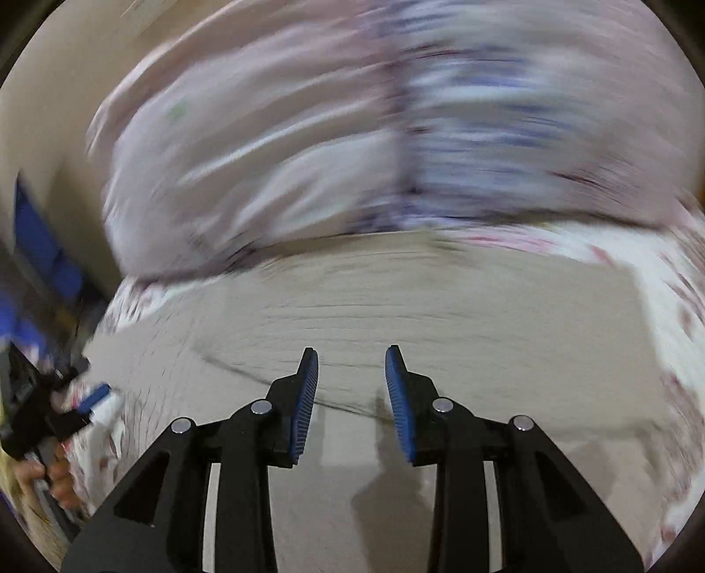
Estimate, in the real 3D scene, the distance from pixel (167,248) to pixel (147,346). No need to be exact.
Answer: Roughly 0.16 meters
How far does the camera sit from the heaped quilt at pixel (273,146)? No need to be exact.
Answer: Roughly 0.25 meters
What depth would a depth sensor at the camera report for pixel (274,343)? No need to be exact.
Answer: Roughly 0.18 meters
